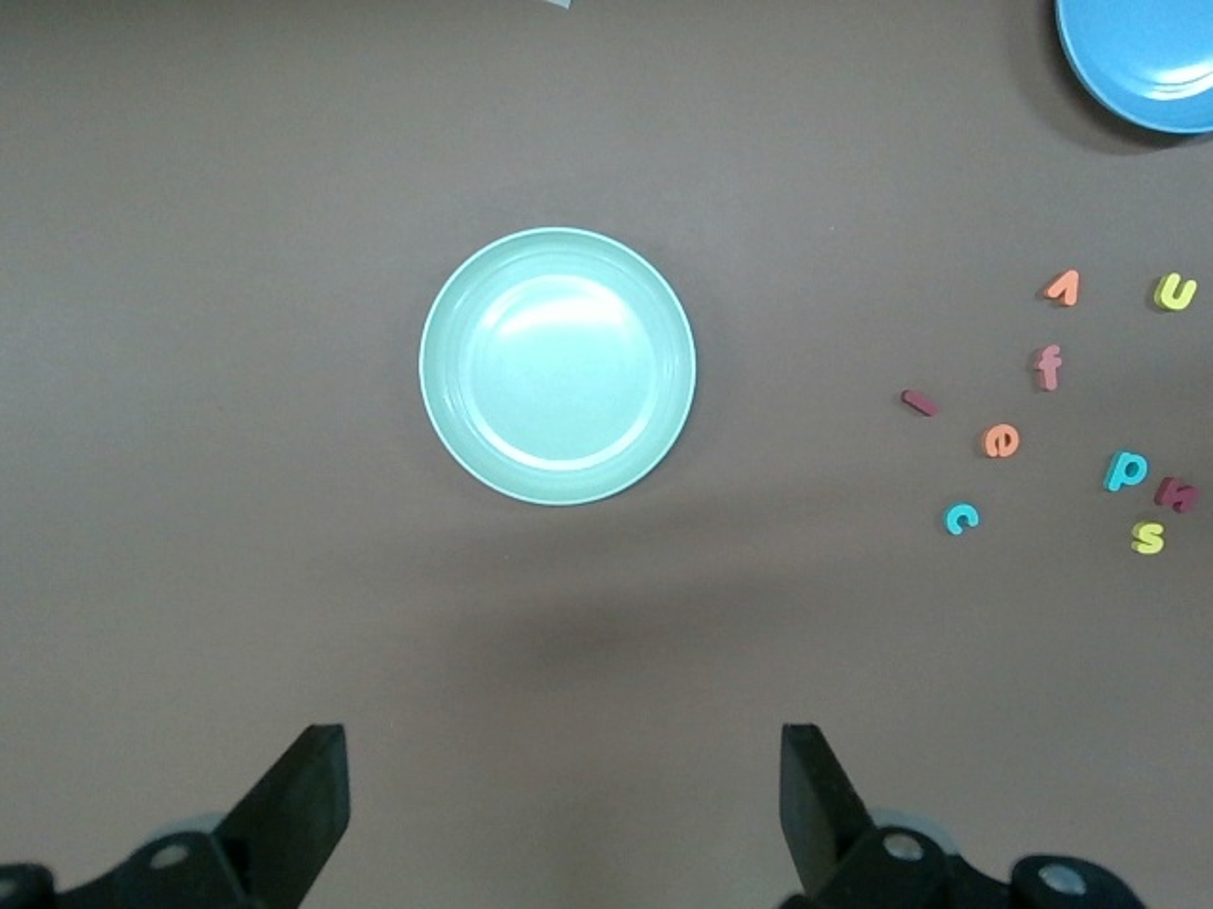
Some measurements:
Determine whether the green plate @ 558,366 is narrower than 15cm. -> No
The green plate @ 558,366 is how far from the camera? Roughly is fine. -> Approximately 54cm
